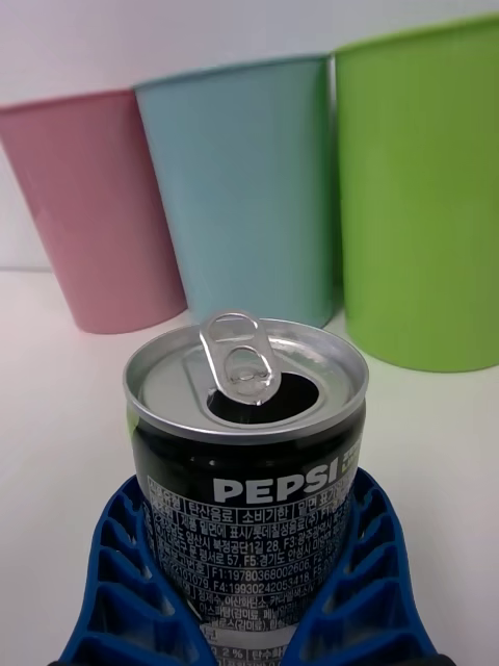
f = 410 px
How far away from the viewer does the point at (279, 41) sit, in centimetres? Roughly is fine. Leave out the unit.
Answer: 38
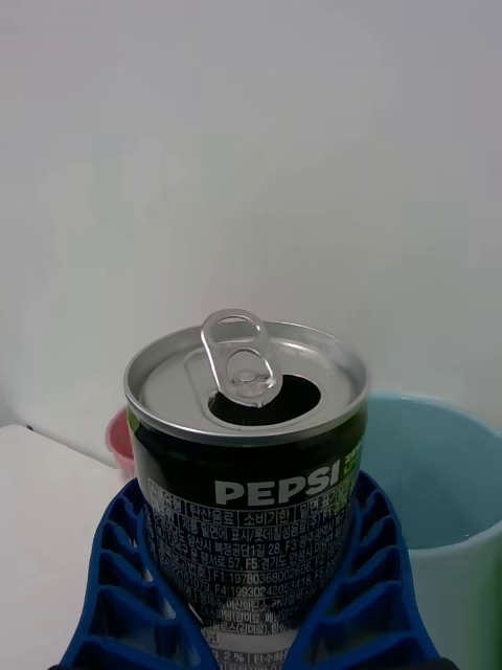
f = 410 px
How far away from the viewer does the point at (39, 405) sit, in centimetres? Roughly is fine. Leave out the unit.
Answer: 80
